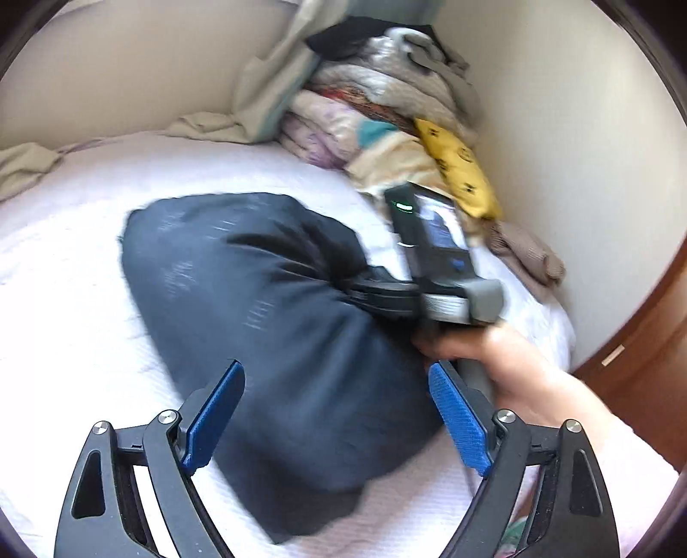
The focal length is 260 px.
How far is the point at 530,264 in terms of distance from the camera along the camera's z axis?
0.508 meters

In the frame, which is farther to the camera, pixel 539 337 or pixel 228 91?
pixel 228 91

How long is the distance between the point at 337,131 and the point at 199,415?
641mm

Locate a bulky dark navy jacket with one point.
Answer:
[266,309]

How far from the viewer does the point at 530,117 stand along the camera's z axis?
0.560m

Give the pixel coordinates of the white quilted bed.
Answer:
(65,301)

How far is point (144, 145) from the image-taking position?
1.646 feet

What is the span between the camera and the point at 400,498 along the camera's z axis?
181 mm

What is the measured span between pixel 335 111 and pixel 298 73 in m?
0.205

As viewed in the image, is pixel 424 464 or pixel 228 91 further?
pixel 228 91

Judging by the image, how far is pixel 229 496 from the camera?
0.456 feet

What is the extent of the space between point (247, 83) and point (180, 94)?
220 mm

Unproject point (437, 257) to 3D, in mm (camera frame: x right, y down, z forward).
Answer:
(68, -23, 169)

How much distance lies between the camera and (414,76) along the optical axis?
497 millimetres

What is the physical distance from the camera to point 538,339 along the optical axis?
397mm

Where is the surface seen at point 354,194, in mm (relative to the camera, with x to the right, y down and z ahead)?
(40, -217, 568)

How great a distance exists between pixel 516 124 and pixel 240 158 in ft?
2.927

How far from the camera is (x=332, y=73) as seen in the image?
0.555m

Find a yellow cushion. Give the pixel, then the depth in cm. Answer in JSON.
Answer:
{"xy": [460, 168], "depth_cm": 57.5}

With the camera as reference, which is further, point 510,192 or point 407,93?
point 510,192
